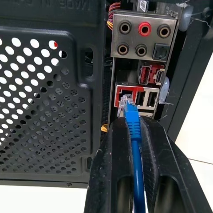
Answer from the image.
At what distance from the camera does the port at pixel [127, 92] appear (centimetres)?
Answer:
12.9
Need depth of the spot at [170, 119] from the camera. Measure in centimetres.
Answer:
13.9
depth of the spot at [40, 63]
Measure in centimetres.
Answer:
11.2
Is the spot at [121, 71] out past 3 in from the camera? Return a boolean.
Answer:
True
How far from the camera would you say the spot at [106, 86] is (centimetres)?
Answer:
13.1
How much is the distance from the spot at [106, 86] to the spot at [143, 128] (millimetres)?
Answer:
59
